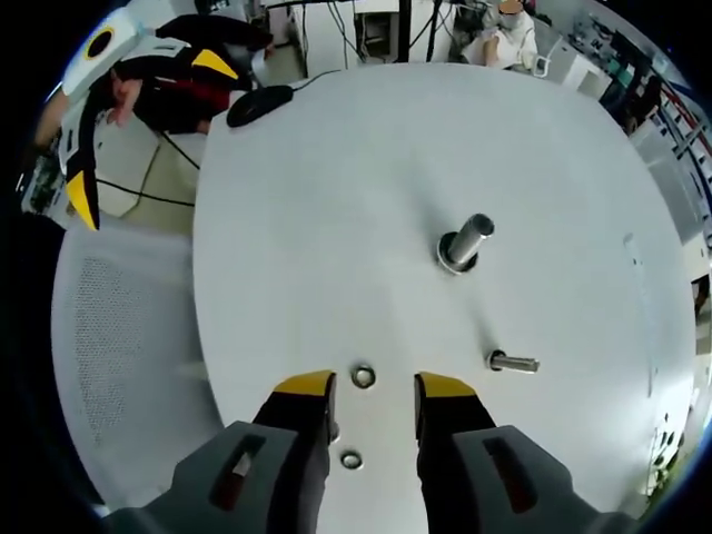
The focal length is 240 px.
Roughly how far is the surface at (429,220) from the surface at (393,73) in the actual scene? (Unit: centimeters) Round it. Digits only. 30
Tell me how far into the scene the surface at (329,296) sits, measured from the camera. (Unit: centimeters) Round it. Digits only. 19
Please identify which of the surface at (448,245) and the surface at (253,94) is nearest the camera. surface at (448,245)
is the surface at (429,220) nearer to camera compared to the surface at (393,73) yes
